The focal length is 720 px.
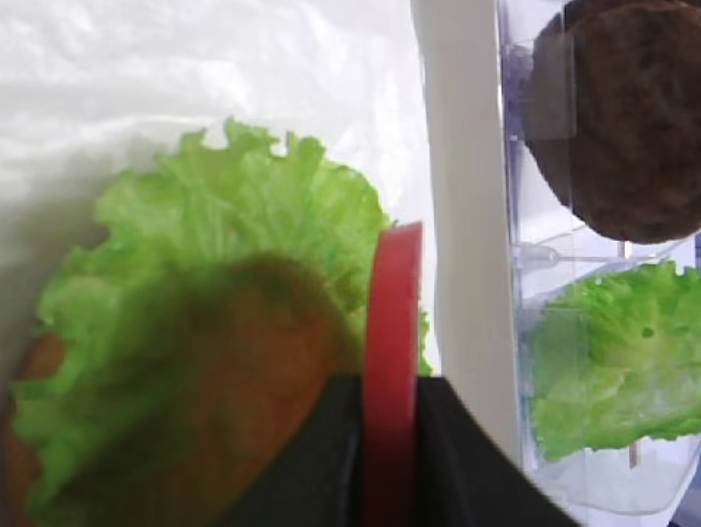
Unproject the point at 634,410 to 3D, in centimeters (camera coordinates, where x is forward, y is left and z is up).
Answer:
(30.1, -12.0, -6.2)

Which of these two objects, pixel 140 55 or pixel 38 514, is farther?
pixel 140 55

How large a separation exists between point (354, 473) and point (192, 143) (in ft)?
0.23

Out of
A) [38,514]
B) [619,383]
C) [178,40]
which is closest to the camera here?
[38,514]

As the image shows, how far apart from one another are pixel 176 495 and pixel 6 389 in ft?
0.12

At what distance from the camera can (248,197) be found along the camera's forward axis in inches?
5.75

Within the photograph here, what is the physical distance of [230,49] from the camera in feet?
0.55

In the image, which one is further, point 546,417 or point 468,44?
point 546,417

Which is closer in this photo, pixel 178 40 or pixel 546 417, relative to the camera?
pixel 178 40

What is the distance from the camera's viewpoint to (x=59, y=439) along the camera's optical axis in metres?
0.11

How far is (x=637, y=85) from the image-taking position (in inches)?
10.07

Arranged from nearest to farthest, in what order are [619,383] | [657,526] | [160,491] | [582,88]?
[160,491], [582,88], [619,383], [657,526]

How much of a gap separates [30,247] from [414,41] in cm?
14.1

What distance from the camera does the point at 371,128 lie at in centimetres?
21.1

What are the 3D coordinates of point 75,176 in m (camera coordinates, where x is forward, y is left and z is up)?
(0.138, 0.051, 0.016)

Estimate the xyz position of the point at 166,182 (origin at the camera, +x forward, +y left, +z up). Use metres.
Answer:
(0.128, 0.032, 0.014)

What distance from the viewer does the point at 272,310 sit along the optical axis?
154 mm

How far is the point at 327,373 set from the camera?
168 mm

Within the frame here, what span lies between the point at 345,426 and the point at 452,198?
15.2 cm

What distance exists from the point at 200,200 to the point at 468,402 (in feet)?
0.48

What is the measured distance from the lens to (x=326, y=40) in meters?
0.20

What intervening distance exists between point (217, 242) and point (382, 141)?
88 millimetres

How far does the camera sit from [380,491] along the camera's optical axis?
0.10 m
